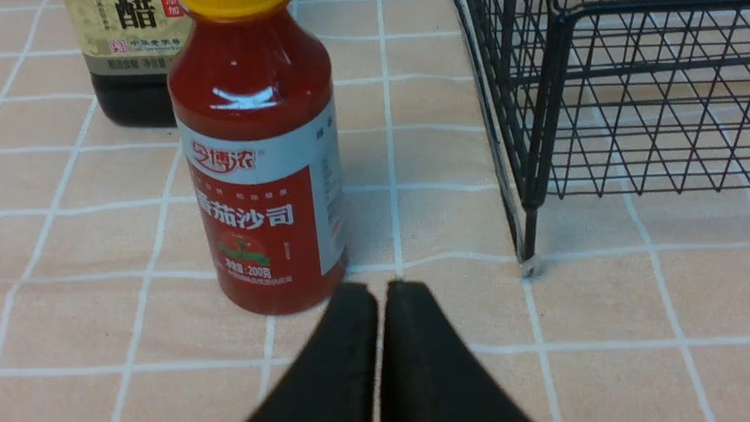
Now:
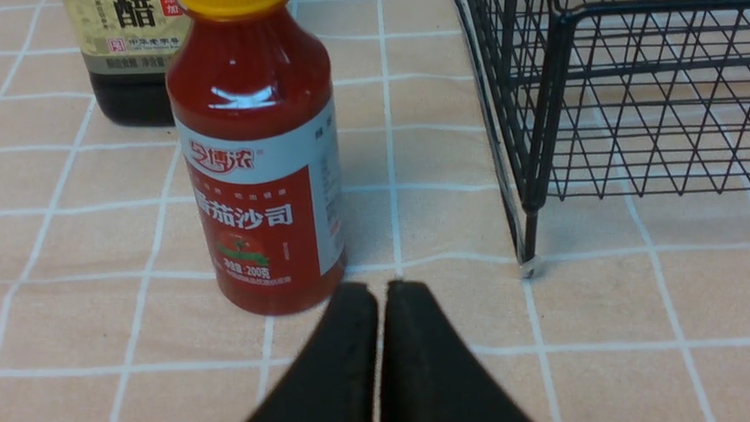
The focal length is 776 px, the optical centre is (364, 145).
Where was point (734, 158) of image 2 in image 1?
[733, 157]
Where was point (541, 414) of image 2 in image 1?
[541, 412]
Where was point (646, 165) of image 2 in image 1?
[644, 164]
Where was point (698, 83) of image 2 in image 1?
[697, 83]
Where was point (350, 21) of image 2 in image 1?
[351, 22]
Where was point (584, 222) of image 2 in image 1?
[583, 221]
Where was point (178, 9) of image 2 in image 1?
[179, 10]
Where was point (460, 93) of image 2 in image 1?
[460, 93]
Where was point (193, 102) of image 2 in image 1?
[194, 102]
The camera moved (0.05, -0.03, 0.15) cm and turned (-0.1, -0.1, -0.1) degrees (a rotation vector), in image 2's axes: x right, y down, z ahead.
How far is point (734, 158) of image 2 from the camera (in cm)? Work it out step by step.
Same point in image 1: (733, 157)
Lens distortion: small
With the camera's turn undone = (733, 157) rotated by (0.1, 0.1, 0.1) degrees = (735, 156)
Shift in y = 156 - 158 = -2 px, too small to triangulate
Depth ≈ 32.3 cm
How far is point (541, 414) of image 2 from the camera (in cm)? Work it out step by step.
Same point in image 1: (541, 412)
Lens distortion: small
With the camera's turn undone = (541, 412) rotated by (0.1, 0.1, 0.1) degrees = (542, 411)
Shift in y = 411 - 414 = -3 px, too small to triangulate
Depth ≈ 25.1 cm
